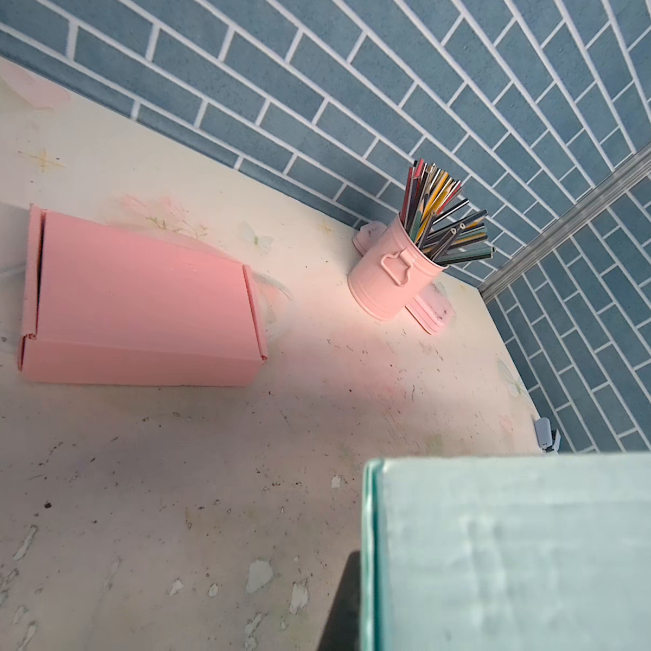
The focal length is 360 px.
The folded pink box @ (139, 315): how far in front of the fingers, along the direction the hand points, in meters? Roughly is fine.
0.18 meters
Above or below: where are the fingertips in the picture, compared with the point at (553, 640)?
Above
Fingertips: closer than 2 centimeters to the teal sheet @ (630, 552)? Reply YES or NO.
NO
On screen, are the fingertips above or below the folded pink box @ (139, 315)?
Below
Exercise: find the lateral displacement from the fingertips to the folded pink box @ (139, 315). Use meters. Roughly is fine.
Left: 0.16 meters
